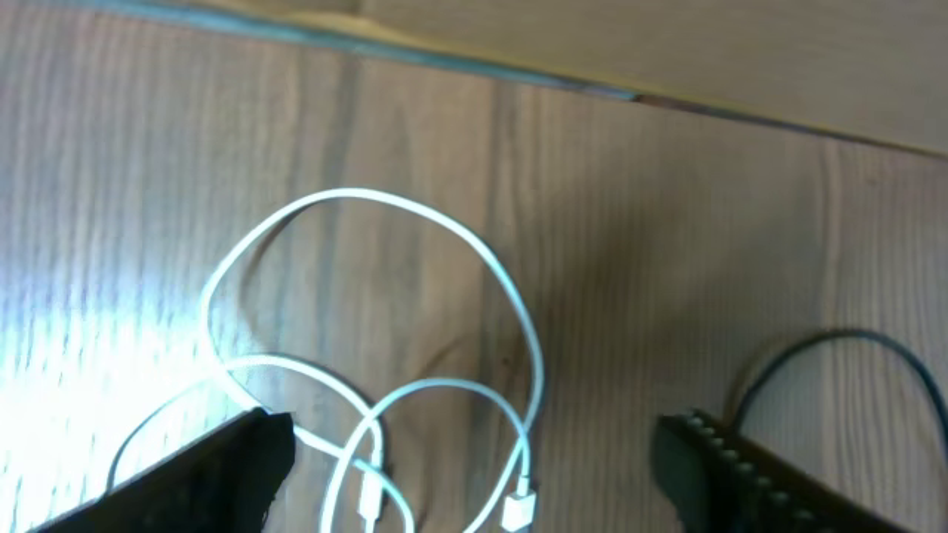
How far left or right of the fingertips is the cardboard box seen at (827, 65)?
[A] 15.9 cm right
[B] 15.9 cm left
[A] 15.9 cm right
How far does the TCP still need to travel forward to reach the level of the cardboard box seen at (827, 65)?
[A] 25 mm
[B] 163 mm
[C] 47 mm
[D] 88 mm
[B] 163 mm
